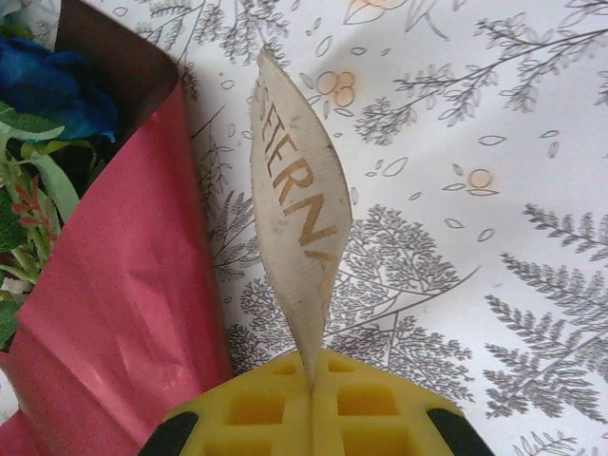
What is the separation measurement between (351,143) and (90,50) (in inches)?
6.24

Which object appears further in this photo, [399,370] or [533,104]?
[399,370]

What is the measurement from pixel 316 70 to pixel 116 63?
4.56 inches

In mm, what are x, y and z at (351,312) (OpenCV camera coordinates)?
(21, 39, 173)

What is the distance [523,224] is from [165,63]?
0.18 m

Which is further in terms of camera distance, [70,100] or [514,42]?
[70,100]

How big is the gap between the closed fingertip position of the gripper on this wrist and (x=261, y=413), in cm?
2.3

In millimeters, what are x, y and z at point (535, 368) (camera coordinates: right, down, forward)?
(90, 55, 144)

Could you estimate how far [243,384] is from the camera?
0.241 ft

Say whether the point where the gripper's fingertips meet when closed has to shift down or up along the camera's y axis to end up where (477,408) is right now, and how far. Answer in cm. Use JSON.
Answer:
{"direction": "down", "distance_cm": 4.2}

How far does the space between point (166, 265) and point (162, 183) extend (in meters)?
0.03

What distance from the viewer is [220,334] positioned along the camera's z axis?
0.588 feet

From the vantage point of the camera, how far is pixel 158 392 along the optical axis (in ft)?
0.55

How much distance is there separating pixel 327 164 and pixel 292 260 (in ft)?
0.07

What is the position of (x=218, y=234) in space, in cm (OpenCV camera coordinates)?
(-4.6, 0.3, 19.5)

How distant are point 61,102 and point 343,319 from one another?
0.17m

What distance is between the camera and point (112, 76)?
0.20 m

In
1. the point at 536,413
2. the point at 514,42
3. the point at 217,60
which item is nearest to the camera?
the point at 514,42

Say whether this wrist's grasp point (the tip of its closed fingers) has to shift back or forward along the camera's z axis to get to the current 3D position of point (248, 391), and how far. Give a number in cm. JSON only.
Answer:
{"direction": "back", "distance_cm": 2.2}

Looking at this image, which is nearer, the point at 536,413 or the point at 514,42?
the point at 514,42

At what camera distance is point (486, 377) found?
15.3 cm

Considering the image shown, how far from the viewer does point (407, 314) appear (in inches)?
6.37

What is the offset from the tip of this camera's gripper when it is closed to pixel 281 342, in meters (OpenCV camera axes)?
(-0.014, 0.024, 0.100)

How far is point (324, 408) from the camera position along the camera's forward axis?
65 millimetres

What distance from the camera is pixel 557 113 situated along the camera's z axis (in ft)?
0.41

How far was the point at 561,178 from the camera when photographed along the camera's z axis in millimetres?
128

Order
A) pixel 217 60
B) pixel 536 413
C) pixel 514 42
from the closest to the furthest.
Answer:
1. pixel 514 42
2. pixel 536 413
3. pixel 217 60
